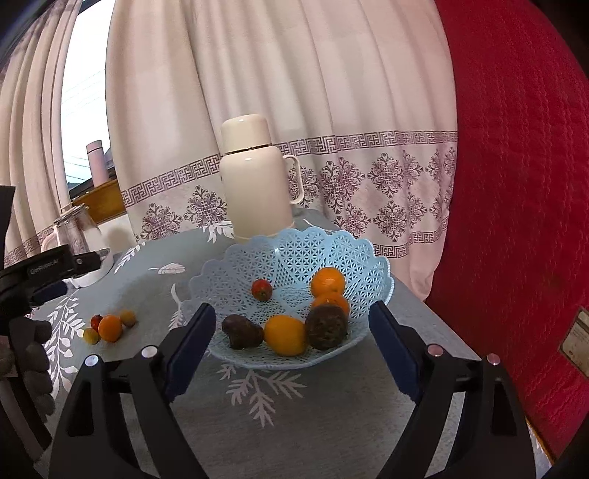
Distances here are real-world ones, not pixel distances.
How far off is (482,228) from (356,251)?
31.22 inches

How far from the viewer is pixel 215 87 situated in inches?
19.49

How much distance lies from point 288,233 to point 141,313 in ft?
0.844

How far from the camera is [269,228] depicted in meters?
0.400

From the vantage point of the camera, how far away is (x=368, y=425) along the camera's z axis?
114mm

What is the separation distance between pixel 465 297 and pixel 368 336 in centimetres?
91.3

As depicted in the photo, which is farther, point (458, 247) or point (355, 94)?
point (458, 247)

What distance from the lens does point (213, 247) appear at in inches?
17.97

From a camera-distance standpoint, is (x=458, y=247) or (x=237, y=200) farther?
(x=458, y=247)

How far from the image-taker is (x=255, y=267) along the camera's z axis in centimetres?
30.6

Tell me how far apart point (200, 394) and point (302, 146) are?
2.071 feet

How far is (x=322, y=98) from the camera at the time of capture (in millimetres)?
512

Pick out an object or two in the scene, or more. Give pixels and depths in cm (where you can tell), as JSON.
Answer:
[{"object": "light blue lattice basket", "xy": [294, 258], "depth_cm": 31.3}, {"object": "red quilted cover", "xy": [515, 184]}, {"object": "tomato", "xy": [261, 289], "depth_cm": 26.5}]

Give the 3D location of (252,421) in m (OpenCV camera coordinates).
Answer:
(-0.031, 0.138, 0.134)

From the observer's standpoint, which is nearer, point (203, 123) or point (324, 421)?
point (324, 421)

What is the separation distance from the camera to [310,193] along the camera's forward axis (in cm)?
67.9

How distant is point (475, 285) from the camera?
71.5 centimetres

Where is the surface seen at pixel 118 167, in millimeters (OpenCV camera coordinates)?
(-482, -210, 465)
